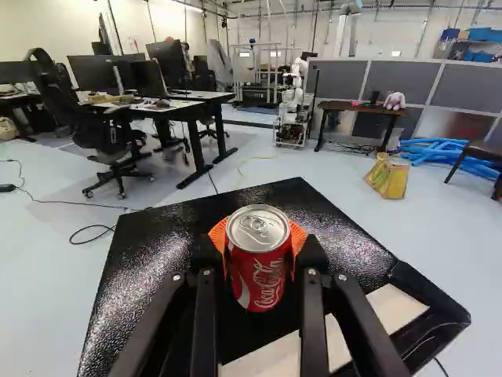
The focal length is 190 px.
In the real world, the longest dimension of the can is about 11 cm.
The span of the can from edge to edge is 5 cm.
The camera depth at the can is 16 cm.
Between the yellow bag @ (x=387, y=176) and the can @ (x=259, y=232), the distance is 214 cm.
